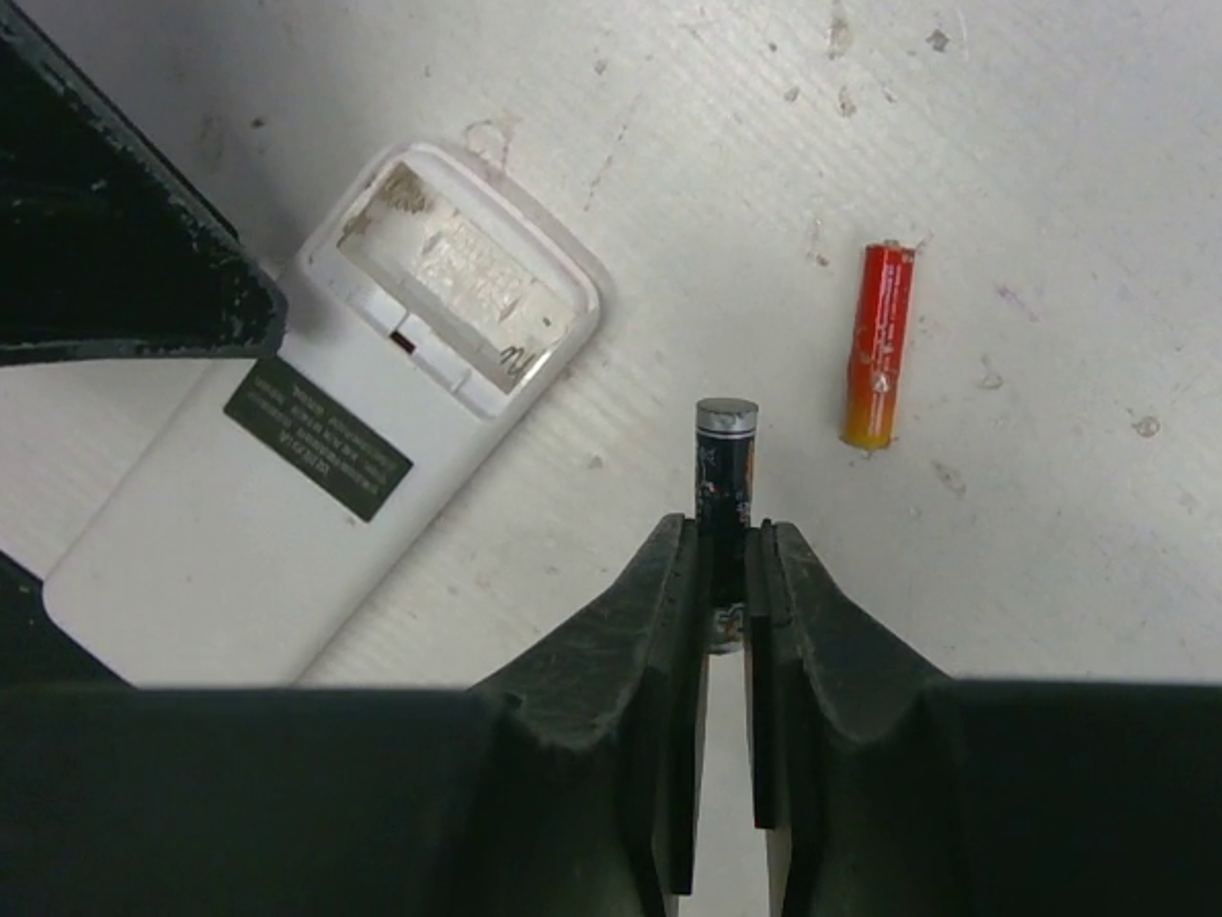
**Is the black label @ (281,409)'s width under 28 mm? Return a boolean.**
true

